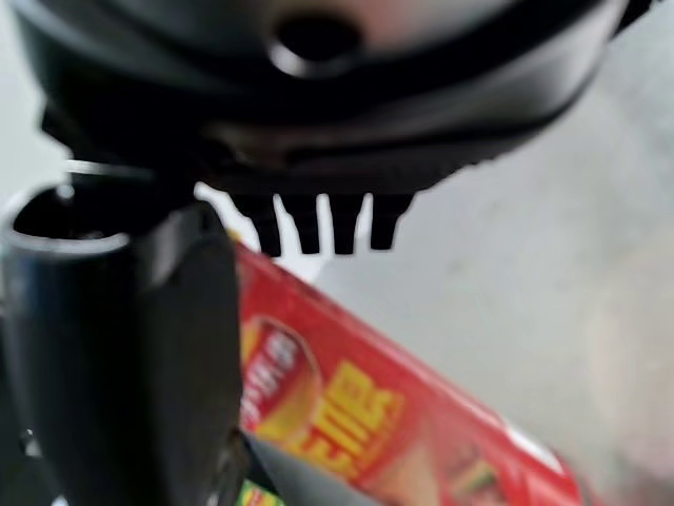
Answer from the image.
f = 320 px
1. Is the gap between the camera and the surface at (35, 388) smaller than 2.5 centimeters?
no
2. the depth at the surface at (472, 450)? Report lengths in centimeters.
The surface at (472, 450) lies at roughly 12.5 centimeters from the camera.
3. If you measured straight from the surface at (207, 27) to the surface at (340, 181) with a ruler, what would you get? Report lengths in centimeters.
From the surface at (207, 27) to the surface at (340, 181) it is 3.8 centimeters.
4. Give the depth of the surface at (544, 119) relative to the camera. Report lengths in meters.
The estimated depth of the surface at (544, 119) from the camera is 0.062 meters.
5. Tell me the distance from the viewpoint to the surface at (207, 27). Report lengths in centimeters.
The surface at (207, 27) lies at roughly 4.5 centimeters from the camera.
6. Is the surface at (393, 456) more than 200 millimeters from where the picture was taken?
no
